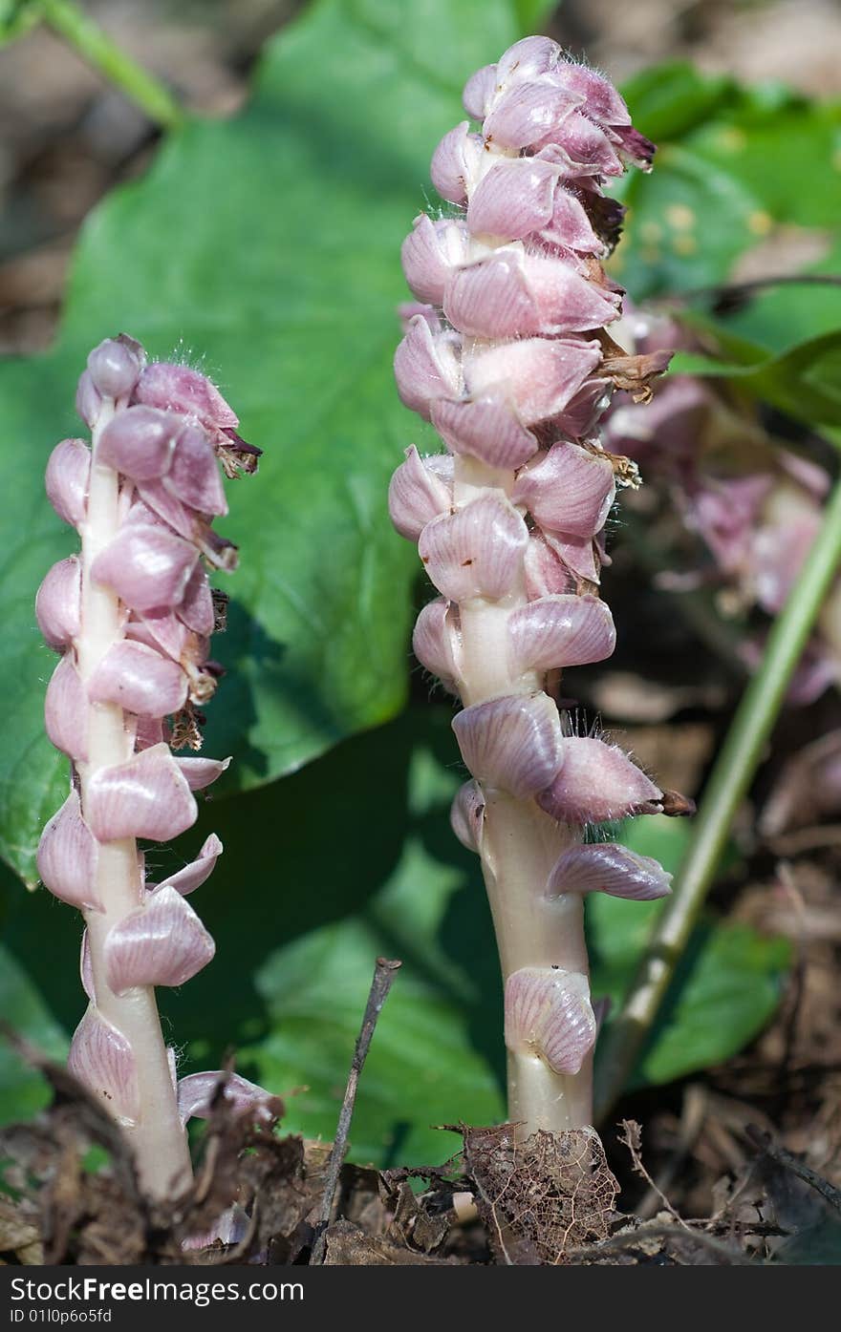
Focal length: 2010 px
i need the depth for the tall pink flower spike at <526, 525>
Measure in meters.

Maybe 0.227 meters.

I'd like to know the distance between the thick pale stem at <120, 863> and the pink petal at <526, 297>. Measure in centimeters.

That's roughly 7.6 centimeters.

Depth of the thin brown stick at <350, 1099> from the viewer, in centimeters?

23.2 centimeters, roughly.

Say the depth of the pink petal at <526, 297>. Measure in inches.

About 8.5 inches.

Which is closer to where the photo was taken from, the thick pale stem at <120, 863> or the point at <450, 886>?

It's the thick pale stem at <120, 863>.

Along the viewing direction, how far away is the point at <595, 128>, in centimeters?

About 22.2 centimeters from the camera.

